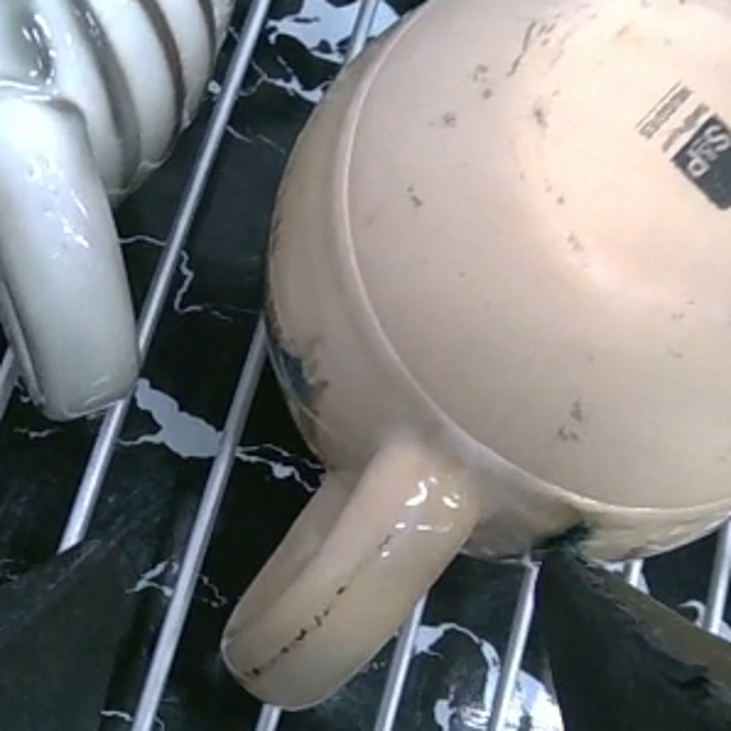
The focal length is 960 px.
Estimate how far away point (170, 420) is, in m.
0.238
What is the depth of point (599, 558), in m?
0.149
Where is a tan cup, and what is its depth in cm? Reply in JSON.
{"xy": [577, 231], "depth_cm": 12.3}
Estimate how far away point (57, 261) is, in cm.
13.6
